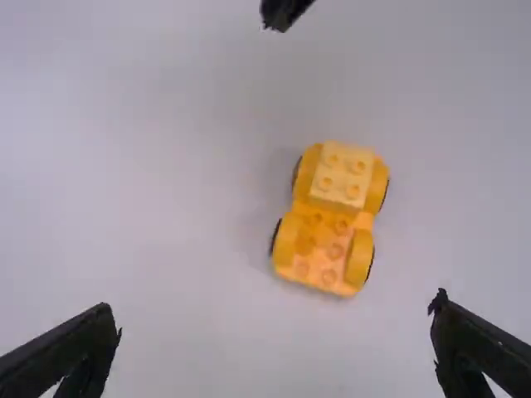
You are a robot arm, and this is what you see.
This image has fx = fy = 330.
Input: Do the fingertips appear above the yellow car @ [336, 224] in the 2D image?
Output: no
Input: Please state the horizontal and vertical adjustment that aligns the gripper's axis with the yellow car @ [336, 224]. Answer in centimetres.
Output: right 3.8 centimetres; down 2.6 centimetres
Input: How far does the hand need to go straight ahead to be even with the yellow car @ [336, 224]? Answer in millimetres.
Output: 100 millimetres
